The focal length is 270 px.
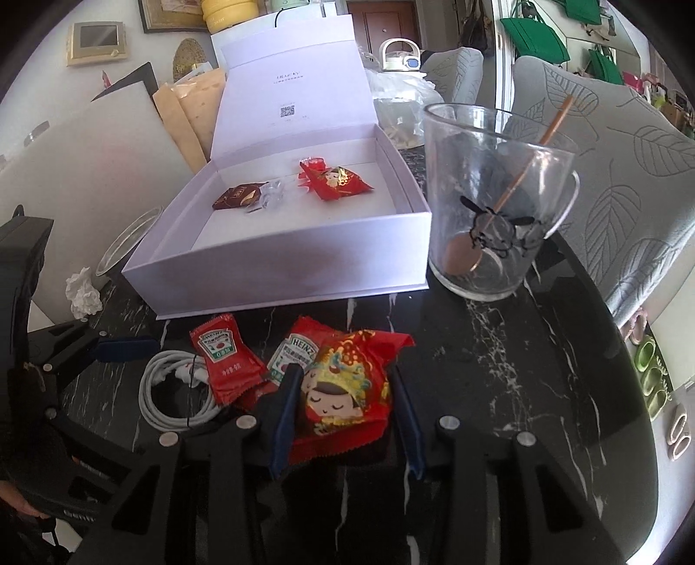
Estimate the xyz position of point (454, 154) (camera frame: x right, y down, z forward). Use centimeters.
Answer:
(4.8, -6.5, 9.8)

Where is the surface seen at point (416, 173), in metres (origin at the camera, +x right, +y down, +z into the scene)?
(0.087, -0.156, 0.293)

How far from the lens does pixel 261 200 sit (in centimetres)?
28.5

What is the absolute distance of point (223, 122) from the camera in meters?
0.29

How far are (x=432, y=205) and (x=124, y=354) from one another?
23.0 centimetres

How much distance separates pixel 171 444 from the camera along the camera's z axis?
0.06 metres

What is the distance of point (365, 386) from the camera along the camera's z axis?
4.22 inches

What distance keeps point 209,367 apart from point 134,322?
13.8 centimetres

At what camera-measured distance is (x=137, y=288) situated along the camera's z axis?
16.5cm

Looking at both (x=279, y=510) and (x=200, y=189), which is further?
(x=200, y=189)

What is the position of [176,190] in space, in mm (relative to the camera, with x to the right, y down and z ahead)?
(-263, -171, 328)

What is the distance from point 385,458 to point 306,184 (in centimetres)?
27.9

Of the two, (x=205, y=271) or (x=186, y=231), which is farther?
(x=186, y=231)

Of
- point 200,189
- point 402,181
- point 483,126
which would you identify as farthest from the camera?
point 200,189

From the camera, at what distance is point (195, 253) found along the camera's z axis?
0.477 ft

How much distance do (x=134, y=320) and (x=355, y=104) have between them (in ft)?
1.17

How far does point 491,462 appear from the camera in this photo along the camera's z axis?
0.199ft

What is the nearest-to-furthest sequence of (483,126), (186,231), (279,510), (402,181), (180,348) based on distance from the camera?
(279,510)
(483,126)
(180,348)
(402,181)
(186,231)

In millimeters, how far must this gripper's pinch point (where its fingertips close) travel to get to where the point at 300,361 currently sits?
32

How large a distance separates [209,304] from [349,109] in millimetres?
283

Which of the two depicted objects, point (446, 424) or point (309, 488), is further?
point (309, 488)

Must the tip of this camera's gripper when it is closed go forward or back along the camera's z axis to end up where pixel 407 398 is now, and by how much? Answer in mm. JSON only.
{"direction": "back", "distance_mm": 36}

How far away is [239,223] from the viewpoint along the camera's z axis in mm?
263

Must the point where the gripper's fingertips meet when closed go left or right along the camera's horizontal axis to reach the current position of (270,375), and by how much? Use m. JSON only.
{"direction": "left", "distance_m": 0.042}

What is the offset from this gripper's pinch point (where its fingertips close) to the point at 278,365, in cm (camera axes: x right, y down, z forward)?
(-3.9, 0.0, 1.5)

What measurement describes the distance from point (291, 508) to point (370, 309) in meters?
0.13

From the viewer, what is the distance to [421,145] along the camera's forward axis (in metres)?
0.35
